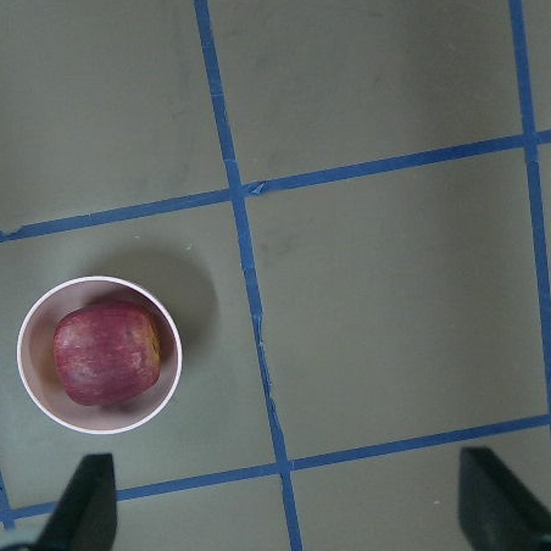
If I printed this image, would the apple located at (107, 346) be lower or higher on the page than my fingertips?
In the image, the apple located at (107, 346) appears higher than the fingertips.
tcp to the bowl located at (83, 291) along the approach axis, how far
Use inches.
10.8 inches ahead.
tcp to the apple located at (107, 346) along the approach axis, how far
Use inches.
9.2 inches ahead.
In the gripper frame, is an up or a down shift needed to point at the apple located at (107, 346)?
Move the gripper down.
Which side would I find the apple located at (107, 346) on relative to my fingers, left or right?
For the apple located at (107, 346), it's left.
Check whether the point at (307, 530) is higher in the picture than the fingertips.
No.
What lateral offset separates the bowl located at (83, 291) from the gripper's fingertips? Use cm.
Estimate: 13.6 centimeters to the left.
